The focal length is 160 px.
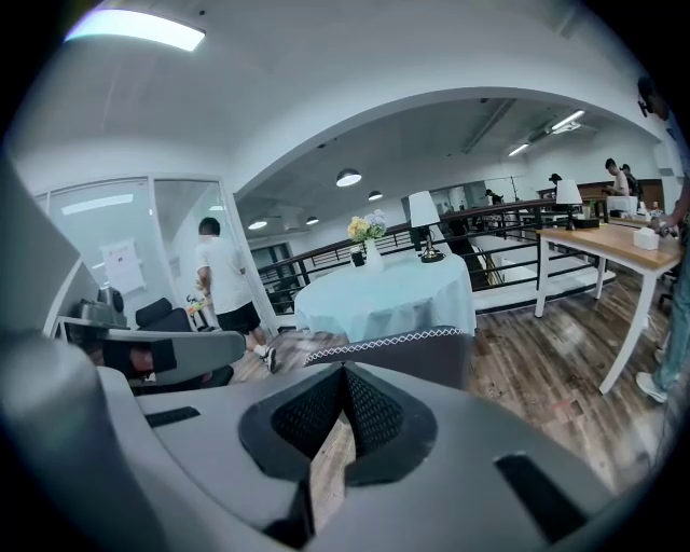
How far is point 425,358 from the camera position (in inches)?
8.50

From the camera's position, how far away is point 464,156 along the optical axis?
4091mm

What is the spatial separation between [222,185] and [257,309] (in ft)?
5.862

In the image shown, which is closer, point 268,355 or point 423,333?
point 423,333

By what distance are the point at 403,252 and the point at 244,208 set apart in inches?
182.33

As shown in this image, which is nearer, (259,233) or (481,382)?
(481,382)

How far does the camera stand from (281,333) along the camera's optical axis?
2.228 meters

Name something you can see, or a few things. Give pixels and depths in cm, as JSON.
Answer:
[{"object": "table", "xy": [388, 292], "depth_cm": 61.5}]

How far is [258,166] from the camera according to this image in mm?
1642

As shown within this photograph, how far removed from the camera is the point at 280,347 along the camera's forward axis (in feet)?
6.167

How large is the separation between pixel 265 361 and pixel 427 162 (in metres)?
6.863

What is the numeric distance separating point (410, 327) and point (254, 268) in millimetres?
2169

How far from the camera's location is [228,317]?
1536 mm

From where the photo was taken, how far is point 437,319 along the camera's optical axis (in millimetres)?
522

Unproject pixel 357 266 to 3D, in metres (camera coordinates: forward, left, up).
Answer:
(1.282, -0.099, 0.115)

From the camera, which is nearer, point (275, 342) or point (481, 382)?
point (481, 382)

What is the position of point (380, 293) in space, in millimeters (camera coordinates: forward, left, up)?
(626, -137, -49)

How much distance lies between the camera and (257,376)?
4.721 ft
